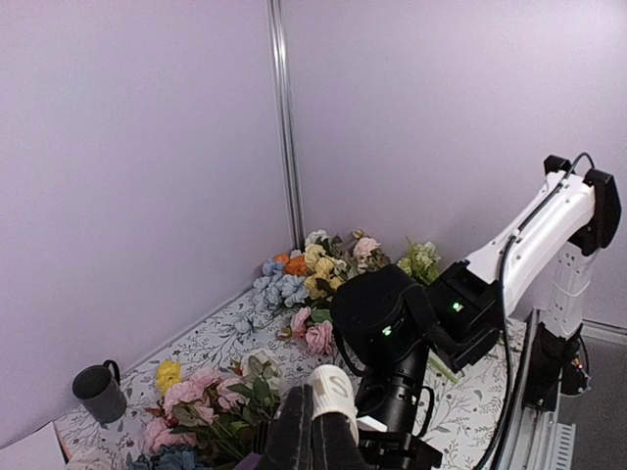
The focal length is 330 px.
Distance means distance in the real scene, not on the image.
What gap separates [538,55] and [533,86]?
0.068m

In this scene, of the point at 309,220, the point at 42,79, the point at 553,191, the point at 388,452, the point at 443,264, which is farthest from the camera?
the point at 309,220

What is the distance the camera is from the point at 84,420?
49.4cm

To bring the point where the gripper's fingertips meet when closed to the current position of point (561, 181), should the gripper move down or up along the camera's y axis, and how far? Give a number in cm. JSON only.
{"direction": "up", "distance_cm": 10.7}

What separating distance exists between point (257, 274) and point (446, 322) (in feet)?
2.443

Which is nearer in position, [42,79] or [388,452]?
[388,452]

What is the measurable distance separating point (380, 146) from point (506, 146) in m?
0.312

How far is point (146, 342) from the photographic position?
2.263 feet

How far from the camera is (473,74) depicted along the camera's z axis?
60.1 centimetres

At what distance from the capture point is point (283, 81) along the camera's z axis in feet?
2.901

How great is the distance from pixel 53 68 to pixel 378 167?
2.512 feet

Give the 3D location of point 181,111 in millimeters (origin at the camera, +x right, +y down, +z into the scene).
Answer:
(-288, -267, 677)

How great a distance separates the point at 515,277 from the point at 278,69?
0.831 meters

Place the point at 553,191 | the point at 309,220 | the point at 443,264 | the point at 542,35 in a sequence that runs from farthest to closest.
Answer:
the point at 309,220, the point at 443,264, the point at 542,35, the point at 553,191

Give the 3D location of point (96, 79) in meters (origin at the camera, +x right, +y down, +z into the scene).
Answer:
(-0.409, -0.288, 0.503)

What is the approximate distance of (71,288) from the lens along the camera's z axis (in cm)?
53.3

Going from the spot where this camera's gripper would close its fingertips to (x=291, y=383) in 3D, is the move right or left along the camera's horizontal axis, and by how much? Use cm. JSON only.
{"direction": "left", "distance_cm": 3.8}

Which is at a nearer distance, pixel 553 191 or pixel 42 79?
pixel 553 191

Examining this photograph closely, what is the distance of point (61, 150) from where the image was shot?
18.93 inches

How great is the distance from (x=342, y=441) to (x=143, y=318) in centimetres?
74.5

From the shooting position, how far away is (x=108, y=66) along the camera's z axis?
20.23 inches

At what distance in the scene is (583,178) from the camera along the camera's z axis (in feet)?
0.940

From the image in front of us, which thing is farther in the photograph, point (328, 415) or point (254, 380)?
point (254, 380)

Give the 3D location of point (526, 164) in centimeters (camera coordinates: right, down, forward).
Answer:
(46.4, -14.3, 60.6)

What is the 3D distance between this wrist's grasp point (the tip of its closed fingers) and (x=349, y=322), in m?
0.143

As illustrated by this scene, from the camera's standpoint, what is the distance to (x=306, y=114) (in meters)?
0.900

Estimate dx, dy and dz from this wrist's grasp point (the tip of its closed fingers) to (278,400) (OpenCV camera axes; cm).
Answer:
(-5.6, 24.6, 43.7)
